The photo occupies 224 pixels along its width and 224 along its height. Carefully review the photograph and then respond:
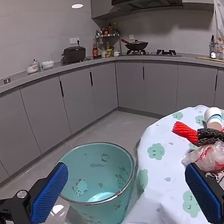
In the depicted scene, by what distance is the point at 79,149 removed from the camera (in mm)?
437

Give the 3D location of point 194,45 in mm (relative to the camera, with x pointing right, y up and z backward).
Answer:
(1072, 922, -1583)

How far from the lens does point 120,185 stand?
1.495ft

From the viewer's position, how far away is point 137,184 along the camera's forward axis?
282mm

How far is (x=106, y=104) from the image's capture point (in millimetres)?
1866

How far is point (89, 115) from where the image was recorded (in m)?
1.656

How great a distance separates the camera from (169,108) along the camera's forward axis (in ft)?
5.281

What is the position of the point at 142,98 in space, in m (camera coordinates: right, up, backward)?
(0.384, 0.172, -1.785)

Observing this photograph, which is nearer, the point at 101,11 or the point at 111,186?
the point at 111,186

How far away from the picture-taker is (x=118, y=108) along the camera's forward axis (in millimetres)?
2092

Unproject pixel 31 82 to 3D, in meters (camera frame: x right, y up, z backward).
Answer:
(-0.656, 0.243, -1.039)

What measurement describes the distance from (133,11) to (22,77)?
186.2 cm

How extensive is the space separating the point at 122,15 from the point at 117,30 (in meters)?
0.277

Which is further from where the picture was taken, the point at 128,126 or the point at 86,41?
the point at 86,41

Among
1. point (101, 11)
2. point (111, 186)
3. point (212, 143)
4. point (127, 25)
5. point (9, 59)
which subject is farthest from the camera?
point (127, 25)

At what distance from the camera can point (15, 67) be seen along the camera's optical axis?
1332 millimetres

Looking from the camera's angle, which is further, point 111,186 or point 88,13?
point 88,13

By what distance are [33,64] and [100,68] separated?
788 mm

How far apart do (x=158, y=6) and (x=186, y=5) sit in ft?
1.514

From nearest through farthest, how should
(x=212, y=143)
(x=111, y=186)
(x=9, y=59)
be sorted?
(x=212, y=143) → (x=111, y=186) → (x=9, y=59)

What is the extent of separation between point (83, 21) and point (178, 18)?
4.516 feet

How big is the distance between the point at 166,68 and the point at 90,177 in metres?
1.374

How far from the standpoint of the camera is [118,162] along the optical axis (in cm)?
42.7
